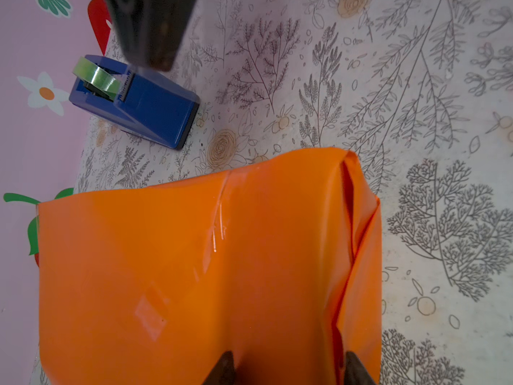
* **fingertip-to-grey-and-tan floral table covering lateral offset (centimeters; use signs: + is right):** 11.3
* **the blue tape dispenser from gripper fingertips (centimeters):** 25.3
* **the bright-orange paper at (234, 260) L/R of the gripper:** left
* **distance from camera to the bright-orange paper (centimeters):** 10.2
* **fingertip plane to the grey-and-tan floral table covering (centimeters):** 9.0
